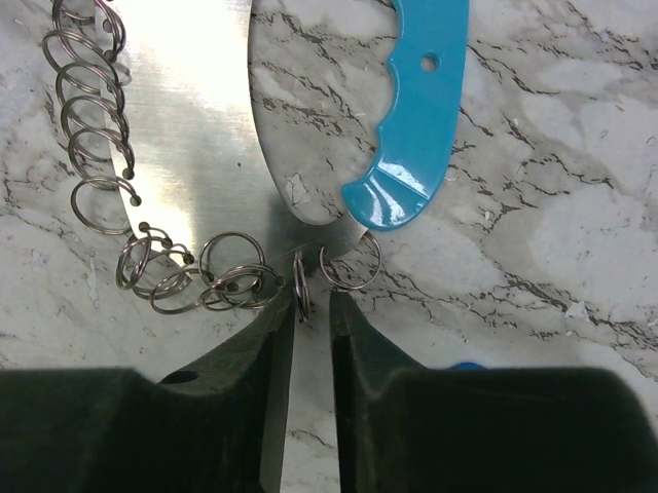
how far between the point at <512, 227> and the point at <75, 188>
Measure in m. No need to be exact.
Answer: Close to 0.16 meters.
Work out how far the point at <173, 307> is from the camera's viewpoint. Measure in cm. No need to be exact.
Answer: Close to 16 centimeters.
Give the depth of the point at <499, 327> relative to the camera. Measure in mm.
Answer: About 164 millimeters.
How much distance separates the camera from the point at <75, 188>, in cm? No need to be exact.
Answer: It's roughly 14 centimeters from the lens.
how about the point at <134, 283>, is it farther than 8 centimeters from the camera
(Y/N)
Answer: Y
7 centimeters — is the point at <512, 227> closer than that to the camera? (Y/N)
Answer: N
